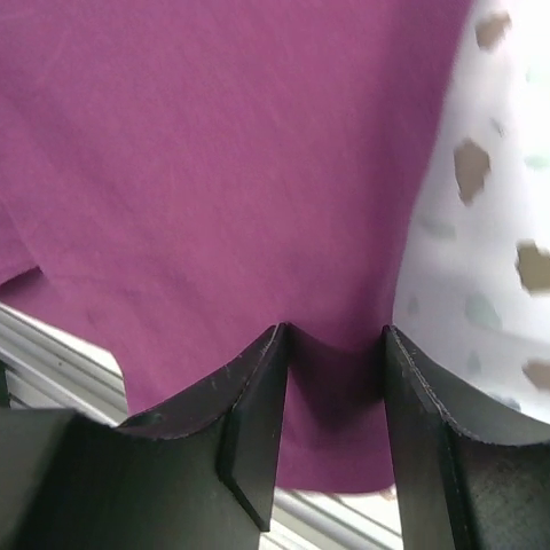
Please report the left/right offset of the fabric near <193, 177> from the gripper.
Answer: left: 2.1 in
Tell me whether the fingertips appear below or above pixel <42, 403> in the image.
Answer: above
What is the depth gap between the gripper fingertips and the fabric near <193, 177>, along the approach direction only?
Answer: ~2.3 in
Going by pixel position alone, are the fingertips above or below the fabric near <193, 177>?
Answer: below
